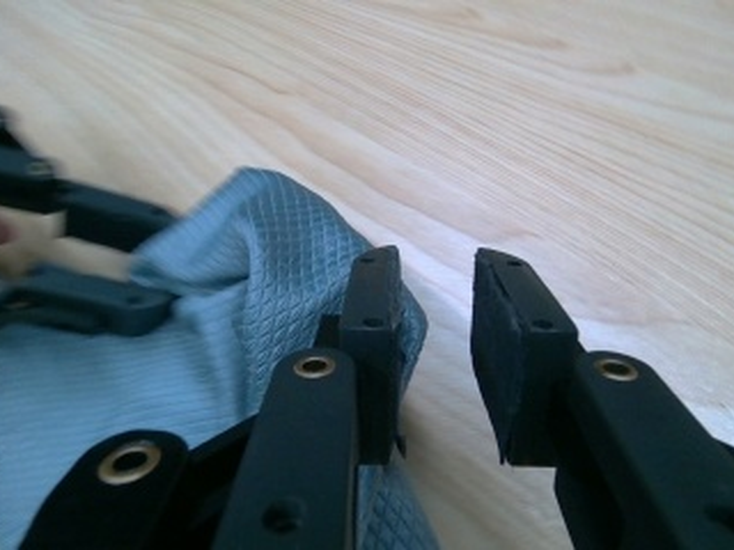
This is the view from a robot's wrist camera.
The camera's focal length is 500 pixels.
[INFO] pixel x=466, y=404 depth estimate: 14.4 cm
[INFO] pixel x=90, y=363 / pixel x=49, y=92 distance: 18.4 cm
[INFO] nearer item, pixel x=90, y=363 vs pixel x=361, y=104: Pixel x=90, y=363
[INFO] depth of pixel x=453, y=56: 22.8 cm
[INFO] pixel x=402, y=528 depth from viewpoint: 10.0 cm
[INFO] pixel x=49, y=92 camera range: 27.5 cm
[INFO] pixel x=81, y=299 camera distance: 15.3 cm
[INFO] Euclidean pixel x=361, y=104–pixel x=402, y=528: 17.7 cm
